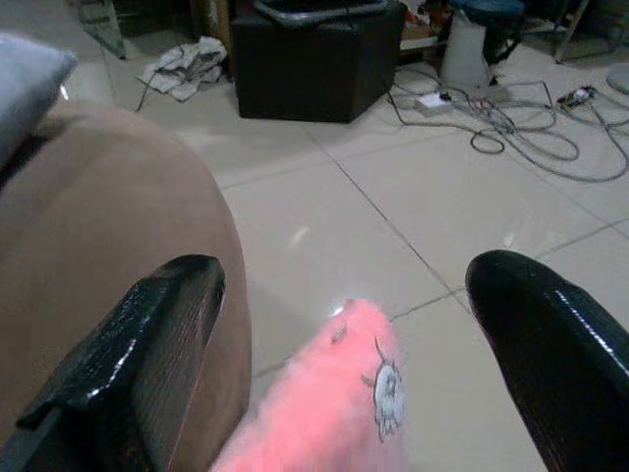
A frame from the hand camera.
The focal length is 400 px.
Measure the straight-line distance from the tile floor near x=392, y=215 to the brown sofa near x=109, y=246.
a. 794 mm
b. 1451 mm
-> a. 794 mm
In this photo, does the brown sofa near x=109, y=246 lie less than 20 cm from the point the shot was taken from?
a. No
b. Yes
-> a. No
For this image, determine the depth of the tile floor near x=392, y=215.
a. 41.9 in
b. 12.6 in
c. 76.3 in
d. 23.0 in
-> a. 41.9 in
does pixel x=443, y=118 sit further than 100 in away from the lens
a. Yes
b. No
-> b. No
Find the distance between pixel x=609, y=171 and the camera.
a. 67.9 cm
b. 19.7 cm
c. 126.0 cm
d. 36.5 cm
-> c. 126.0 cm
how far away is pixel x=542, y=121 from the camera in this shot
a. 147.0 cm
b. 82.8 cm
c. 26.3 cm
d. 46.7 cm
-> a. 147.0 cm
